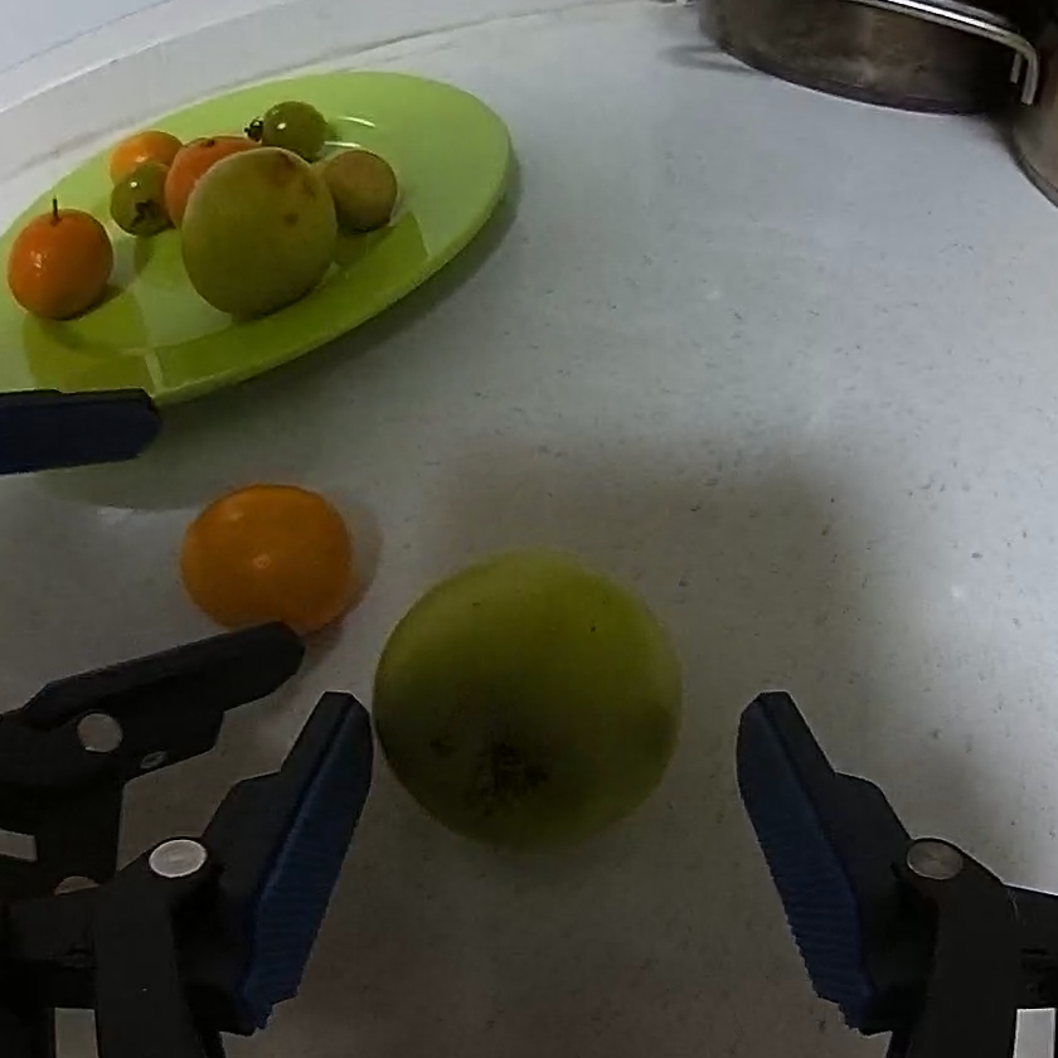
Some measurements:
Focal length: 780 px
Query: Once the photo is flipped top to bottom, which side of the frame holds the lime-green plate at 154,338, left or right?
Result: left
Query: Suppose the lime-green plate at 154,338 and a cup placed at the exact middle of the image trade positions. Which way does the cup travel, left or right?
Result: left
